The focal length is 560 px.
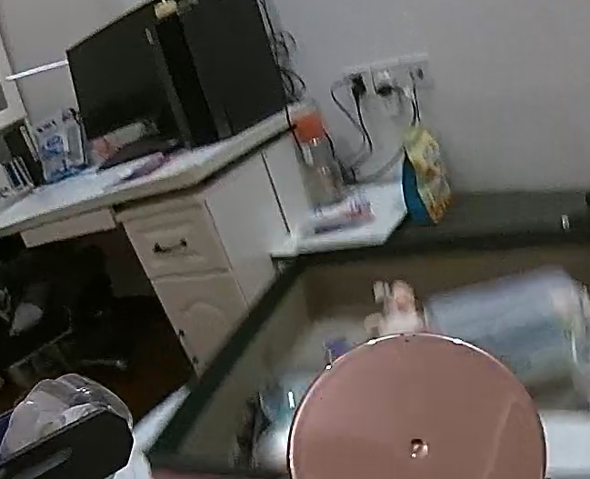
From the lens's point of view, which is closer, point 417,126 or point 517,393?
point 517,393

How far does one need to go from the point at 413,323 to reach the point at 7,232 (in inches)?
70.88

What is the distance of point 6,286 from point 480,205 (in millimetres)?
1551

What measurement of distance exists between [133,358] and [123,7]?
4.308ft

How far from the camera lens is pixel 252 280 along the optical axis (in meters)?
1.375

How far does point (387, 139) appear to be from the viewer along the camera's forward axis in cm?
153.6

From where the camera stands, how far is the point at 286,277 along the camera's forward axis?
447mm

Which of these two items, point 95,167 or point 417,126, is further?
point 95,167

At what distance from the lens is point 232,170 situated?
4.387ft

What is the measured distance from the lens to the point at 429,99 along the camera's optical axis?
143.6cm

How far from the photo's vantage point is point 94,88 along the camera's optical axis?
1.820m

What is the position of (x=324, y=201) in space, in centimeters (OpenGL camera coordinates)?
(8.0, 10.7, -158.3)

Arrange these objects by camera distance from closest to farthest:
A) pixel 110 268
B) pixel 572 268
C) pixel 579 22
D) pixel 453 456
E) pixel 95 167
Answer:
pixel 453 456 < pixel 572 268 < pixel 579 22 < pixel 95 167 < pixel 110 268

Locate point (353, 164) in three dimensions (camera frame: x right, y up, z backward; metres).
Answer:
(0.163, 0.221, -1.628)

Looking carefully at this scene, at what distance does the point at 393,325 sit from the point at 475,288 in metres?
0.098

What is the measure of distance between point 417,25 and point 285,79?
0.439 metres

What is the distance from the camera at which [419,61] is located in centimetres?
140.2

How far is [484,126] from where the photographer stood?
138.7 centimetres

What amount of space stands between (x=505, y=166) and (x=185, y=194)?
0.807m

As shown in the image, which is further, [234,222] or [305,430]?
[234,222]

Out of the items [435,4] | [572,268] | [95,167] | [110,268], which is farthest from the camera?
[110,268]

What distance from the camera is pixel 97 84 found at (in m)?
1.803

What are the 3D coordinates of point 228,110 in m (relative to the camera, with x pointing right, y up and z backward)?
(-0.177, 0.332, -1.414)
